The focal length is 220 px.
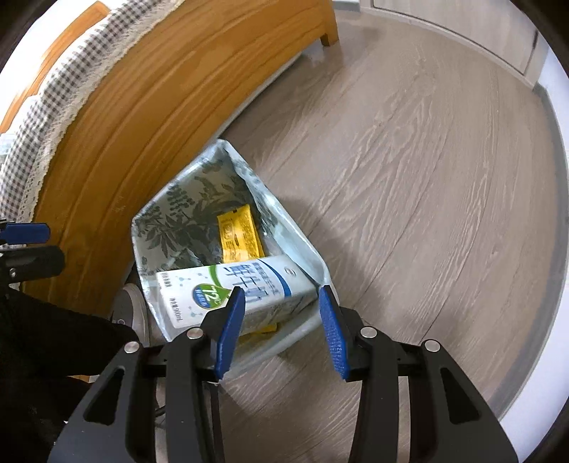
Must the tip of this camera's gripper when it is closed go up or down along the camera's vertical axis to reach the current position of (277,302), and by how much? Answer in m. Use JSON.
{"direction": "down", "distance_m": 0.042}

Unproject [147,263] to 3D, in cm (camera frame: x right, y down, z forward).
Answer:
(-19.4, 3.8, 26.8)

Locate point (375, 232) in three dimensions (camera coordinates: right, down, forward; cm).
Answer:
(16.3, -0.6, 36.3)

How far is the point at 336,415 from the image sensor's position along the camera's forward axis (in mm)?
296

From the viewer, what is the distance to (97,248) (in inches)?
13.60

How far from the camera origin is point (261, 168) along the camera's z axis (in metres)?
0.464

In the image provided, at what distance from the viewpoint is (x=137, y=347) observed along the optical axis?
0.062 metres

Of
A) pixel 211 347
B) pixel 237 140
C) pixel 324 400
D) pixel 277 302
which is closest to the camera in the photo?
pixel 211 347

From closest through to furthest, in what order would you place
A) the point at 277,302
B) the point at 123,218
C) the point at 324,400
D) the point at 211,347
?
the point at 211,347
the point at 277,302
the point at 324,400
the point at 123,218

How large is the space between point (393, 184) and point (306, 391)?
0.419 metres

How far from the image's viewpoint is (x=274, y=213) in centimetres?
22.1

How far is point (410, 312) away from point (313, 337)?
0.570ft

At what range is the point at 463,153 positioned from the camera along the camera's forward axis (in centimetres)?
33.5

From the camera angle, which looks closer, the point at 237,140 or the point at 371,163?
the point at 371,163

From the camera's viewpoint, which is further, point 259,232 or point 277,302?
point 259,232

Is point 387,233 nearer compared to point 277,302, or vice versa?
point 277,302

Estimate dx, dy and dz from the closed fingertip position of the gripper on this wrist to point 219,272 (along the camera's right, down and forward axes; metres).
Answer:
(-0.073, 0.005, 0.110)

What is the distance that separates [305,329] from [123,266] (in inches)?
19.20

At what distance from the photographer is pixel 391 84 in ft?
1.408

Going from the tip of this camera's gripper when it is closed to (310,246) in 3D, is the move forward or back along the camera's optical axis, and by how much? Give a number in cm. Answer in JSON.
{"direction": "forward", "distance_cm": 6.6}

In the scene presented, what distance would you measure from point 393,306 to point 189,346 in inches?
13.61

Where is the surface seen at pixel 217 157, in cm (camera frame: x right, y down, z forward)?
(-8.9, -10.5, 27.2)

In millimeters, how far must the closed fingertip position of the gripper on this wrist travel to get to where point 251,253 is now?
233

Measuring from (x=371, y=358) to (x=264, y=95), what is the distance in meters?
0.647

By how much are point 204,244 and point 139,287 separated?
0.270 metres

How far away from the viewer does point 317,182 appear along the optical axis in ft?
1.373

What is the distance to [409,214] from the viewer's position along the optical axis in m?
0.351
